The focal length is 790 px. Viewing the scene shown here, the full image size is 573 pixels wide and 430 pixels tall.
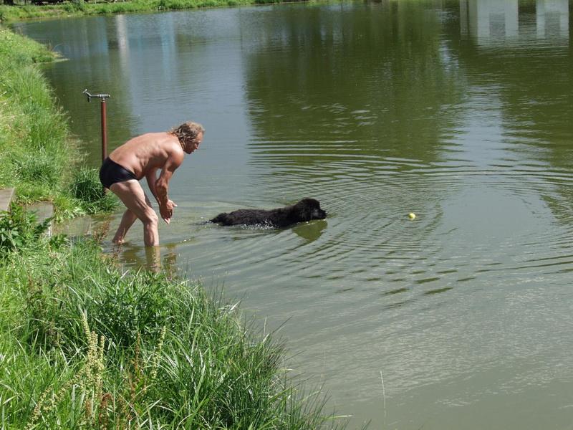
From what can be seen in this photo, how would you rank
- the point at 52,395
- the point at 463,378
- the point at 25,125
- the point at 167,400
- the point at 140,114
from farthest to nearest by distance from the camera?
the point at 140,114
the point at 25,125
the point at 463,378
the point at 167,400
the point at 52,395

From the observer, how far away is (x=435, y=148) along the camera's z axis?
13852 mm

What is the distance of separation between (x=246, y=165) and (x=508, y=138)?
15.8 ft

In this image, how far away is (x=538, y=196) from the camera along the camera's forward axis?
10.7 m

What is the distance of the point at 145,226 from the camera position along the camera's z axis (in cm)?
914

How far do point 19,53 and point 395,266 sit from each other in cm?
2287

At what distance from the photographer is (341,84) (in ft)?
72.9

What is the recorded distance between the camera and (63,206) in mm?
10531

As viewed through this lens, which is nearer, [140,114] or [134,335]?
[134,335]

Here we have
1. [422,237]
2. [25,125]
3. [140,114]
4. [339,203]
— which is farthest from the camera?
[140,114]

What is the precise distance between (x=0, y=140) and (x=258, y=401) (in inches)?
320

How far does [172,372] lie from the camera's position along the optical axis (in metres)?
4.77

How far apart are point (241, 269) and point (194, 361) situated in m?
3.51

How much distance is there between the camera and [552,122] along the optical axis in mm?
15594

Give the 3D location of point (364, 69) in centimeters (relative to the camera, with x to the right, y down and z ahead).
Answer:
(244, -458, 2494)

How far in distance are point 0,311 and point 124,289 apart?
35.1 inches

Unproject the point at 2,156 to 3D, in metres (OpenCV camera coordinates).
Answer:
(-3.87, -0.80, 10.82)

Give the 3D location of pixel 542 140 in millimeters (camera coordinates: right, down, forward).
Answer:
(4528, -1311, 14047)

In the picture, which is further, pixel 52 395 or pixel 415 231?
pixel 415 231

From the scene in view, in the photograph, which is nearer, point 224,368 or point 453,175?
point 224,368

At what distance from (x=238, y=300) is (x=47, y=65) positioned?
26686mm

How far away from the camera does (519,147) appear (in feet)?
44.6

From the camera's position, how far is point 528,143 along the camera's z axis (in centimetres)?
1390
